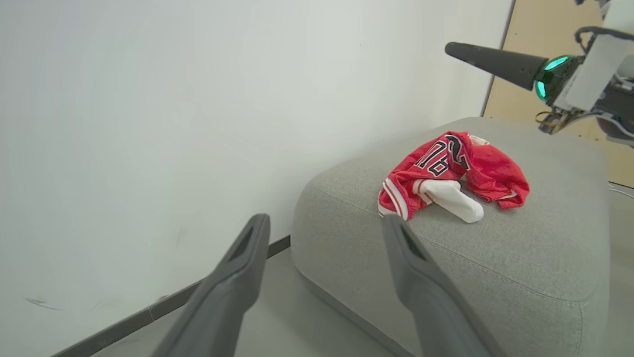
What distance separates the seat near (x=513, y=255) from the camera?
0.380 m
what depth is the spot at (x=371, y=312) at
0.526 m
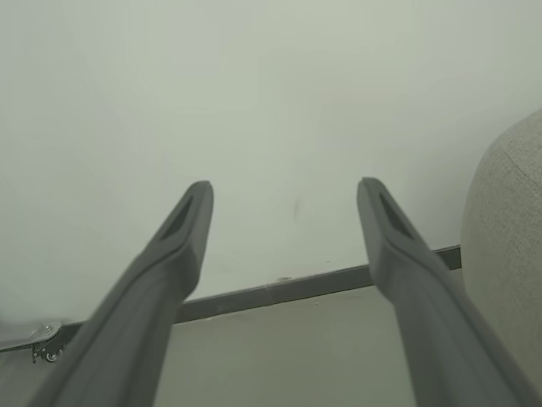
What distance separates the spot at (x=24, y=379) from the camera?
0.753 m
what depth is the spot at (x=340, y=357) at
0.575 m
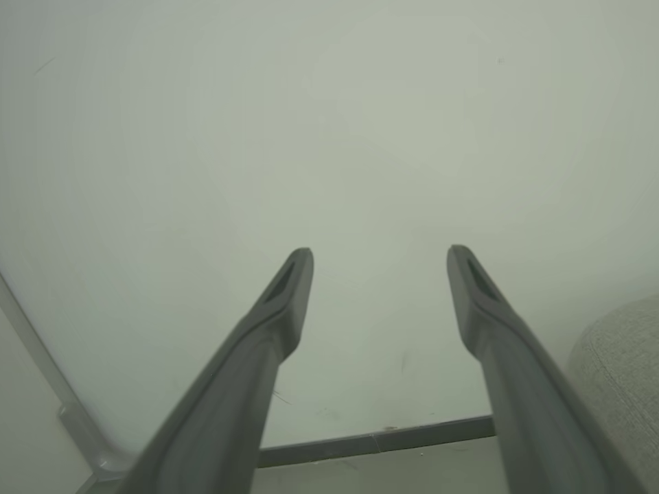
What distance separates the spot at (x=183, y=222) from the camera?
0.599 m
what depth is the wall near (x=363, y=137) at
0.487 m
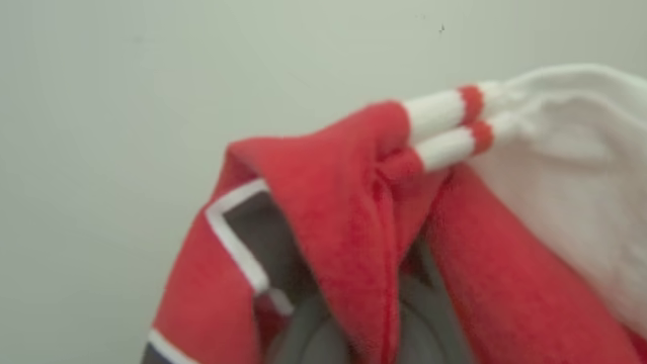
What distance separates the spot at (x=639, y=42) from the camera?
0.673 m
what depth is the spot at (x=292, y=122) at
0.584 m
